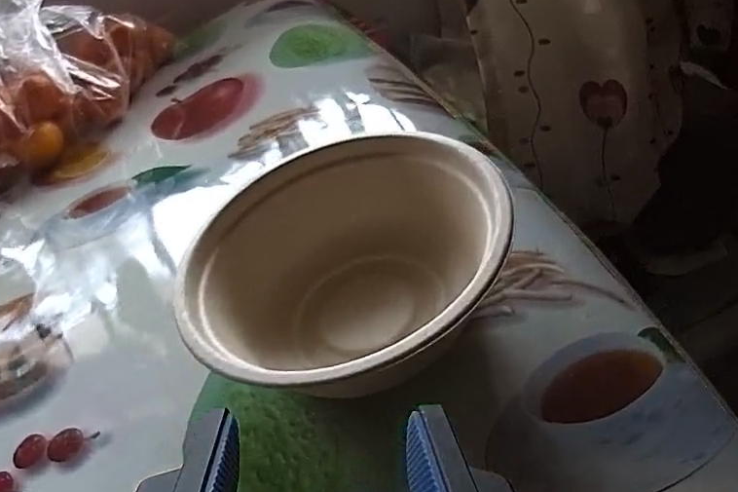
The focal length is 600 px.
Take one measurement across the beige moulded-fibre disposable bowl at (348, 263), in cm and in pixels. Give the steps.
True size ≈ 12.5 cm
Opposite edges: (202, 361), (498, 171)
Apparent size = √((498 − 202)² + (361 − 171)²) = 352 px
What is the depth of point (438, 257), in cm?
24.7
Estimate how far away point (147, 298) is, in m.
0.31
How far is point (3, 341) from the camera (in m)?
0.31
